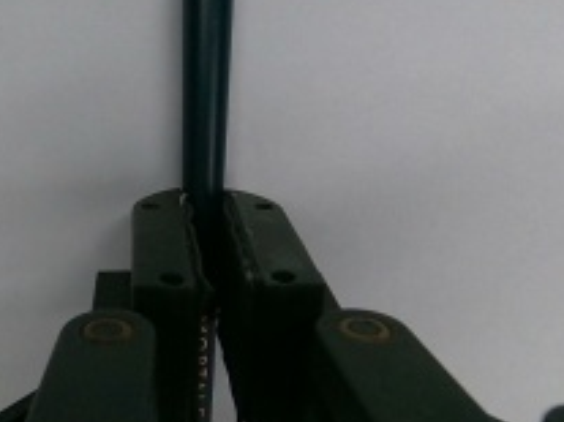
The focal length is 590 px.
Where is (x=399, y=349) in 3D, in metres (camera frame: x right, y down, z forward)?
(0.014, 0.017, 0.074)

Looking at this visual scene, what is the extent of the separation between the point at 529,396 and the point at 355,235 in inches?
2.21

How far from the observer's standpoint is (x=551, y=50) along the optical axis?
12.1 cm

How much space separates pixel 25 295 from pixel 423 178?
0.255ft

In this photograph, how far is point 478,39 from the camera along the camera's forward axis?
0.382 feet

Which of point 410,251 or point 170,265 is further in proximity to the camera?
point 410,251

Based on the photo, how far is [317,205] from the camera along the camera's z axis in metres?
0.114

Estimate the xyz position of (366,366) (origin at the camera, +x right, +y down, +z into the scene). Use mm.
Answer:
(9, 18, 70)

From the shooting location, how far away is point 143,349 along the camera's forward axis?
67 millimetres

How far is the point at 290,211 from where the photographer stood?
113 mm

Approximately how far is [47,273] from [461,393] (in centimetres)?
7.1

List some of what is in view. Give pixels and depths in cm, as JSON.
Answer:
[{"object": "thin dark pencil", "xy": [208, 58], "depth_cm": 9.7}]

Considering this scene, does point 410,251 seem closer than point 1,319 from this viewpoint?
No

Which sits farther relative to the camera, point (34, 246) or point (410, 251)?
point (410, 251)

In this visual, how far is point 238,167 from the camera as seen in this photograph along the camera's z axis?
0.106m

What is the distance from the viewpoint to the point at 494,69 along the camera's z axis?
119 mm

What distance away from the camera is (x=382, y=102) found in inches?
4.48

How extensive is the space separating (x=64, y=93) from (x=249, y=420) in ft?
0.201
